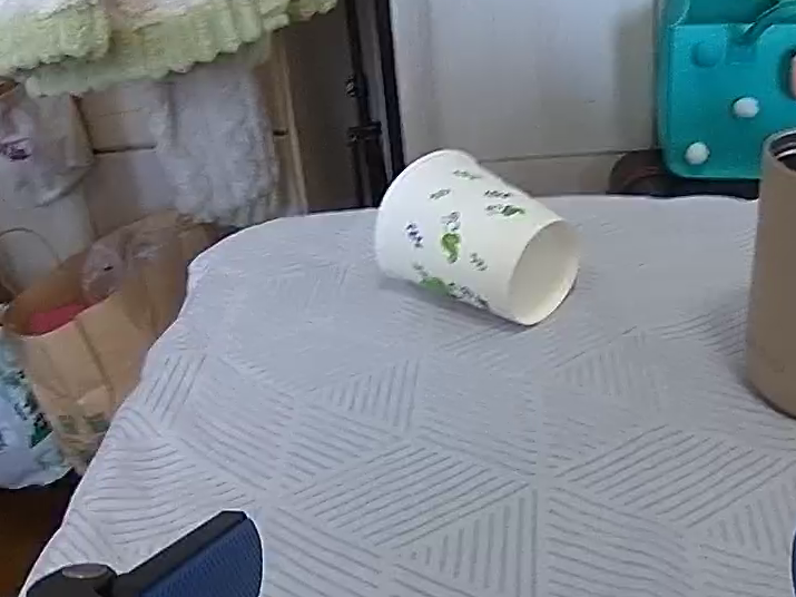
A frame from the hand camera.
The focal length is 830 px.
To push the white quilted table cover at (x=536, y=535) out of the shot without it ever being centred, should the camera turn left or right?
Answer: left
For someone facing the lens head-on, which arm, right or left, would have to reach across their body to touch the white quilted table cover at (x=536, y=535)?
Answer: right
Turned upside down by a half turn, would the image show the teal bag at (x=745, y=67) in its left half?
Answer: yes
